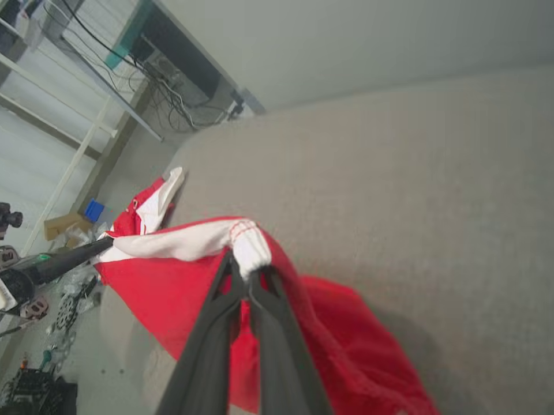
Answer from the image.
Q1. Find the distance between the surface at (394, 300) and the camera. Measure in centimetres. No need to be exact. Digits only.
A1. 24

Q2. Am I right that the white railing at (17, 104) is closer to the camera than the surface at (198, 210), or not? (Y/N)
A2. N

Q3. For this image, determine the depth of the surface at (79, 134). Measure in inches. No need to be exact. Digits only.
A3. 73

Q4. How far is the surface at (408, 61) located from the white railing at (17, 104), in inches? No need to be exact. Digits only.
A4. 82

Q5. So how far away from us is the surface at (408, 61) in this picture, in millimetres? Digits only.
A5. 585

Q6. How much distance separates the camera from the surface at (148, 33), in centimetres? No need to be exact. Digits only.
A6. 118

